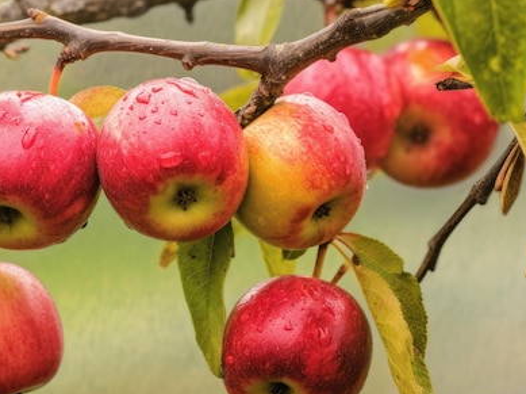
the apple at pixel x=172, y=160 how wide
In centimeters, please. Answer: Around 6.7 cm, I'd say.
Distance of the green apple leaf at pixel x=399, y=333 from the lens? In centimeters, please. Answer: Roughly 70.4 cm from the viewpoint.
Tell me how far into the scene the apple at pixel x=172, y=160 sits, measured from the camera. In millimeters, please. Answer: Depth: 674 mm.
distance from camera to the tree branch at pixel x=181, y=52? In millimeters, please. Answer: About 693 mm.
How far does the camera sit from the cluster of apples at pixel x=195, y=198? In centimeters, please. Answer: About 68.8 cm.
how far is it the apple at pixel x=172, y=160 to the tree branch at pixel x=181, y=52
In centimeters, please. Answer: The distance is about 5.0 cm.
